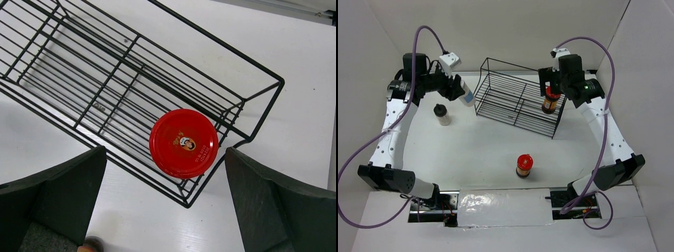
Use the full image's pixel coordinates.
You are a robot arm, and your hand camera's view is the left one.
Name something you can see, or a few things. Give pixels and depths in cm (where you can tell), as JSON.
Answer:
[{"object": "lid", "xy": [183, 143], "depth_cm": 19.4}, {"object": "rack", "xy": [105, 78]}]

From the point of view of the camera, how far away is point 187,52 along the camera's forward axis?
48.9 cm

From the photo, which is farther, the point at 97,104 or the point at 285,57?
the point at 285,57

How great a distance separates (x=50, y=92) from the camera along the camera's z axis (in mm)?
460

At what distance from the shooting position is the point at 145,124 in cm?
46.5

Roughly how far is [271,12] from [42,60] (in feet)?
1.86

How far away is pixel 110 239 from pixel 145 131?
247 mm

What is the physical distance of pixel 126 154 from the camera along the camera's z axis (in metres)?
0.46

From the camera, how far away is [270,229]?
0.08 m

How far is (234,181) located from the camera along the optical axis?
125 mm

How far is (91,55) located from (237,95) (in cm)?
34.3

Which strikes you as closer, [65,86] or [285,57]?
[65,86]

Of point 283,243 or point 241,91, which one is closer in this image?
point 283,243

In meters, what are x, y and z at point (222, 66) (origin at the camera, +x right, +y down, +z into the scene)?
(0.120, -0.138, 0.490)

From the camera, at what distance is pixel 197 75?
19.10 inches

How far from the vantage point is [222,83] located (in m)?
0.49

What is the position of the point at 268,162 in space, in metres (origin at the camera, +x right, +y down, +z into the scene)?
(0.222, 0.088, 0.475)

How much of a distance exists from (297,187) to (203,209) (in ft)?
1.37
